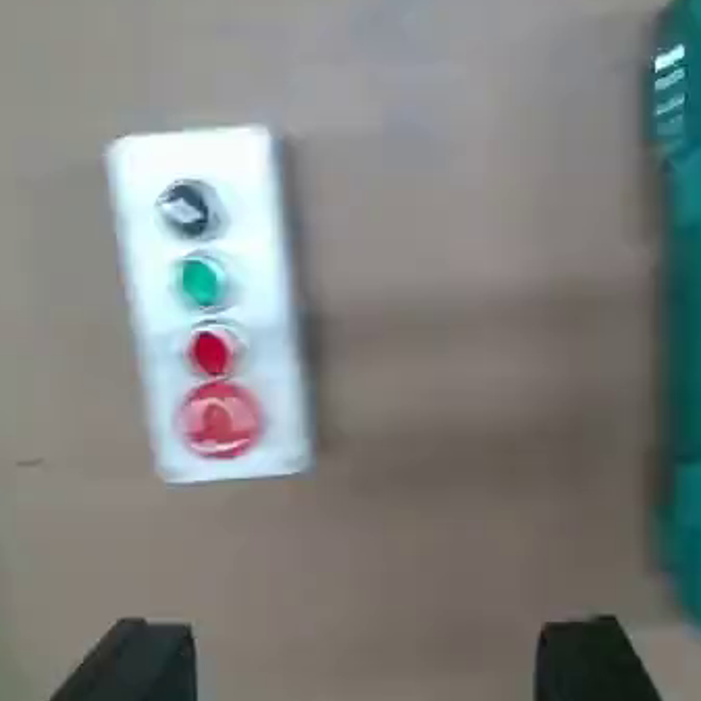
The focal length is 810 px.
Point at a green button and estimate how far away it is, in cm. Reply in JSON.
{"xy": [200, 273], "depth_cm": 37.0}
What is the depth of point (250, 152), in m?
0.366
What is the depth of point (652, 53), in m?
0.421
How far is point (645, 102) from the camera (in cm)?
42.8
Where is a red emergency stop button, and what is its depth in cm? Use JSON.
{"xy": [219, 419], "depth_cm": 37.9}
